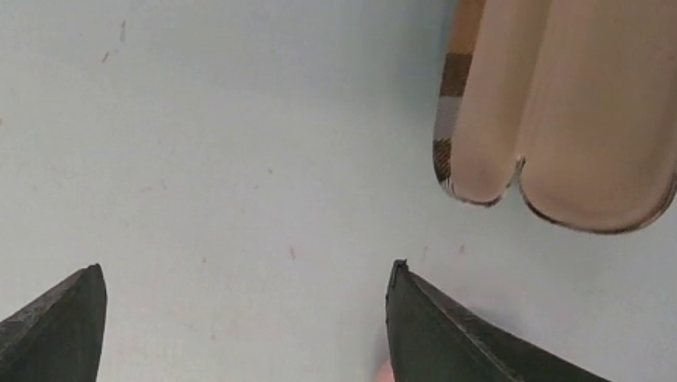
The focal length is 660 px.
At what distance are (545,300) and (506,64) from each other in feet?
0.359

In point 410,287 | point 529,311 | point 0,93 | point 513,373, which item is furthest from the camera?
point 529,311

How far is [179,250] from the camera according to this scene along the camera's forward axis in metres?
0.286

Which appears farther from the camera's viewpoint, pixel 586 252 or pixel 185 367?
pixel 586 252

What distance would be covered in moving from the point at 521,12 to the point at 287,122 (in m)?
0.105

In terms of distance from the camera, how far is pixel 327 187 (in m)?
0.294

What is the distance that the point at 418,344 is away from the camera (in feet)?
0.407

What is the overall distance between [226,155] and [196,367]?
0.097 metres

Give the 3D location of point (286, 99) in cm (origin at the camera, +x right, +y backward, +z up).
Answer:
(-2.4, -29.2, 4.1)

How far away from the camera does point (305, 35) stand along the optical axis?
0.292 meters

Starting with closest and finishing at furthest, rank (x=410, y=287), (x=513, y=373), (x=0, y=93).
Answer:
(x=513, y=373), (x=410, y=287), (x=0, y=93)

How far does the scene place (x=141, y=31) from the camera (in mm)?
283

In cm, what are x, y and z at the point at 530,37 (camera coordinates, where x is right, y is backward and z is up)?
(7.7, -28.2, 6.3)

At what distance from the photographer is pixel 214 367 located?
0.289m

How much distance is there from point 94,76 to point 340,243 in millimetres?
132

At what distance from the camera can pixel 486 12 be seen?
254 mm

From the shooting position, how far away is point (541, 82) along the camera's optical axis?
29.3 cm

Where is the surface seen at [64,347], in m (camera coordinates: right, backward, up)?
(-0.048, -0.108, -0.028)

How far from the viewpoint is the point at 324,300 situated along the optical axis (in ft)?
0.967

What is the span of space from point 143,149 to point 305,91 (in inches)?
3.02

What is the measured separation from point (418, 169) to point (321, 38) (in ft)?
0.237

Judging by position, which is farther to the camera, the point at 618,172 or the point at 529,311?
the point at 529,311
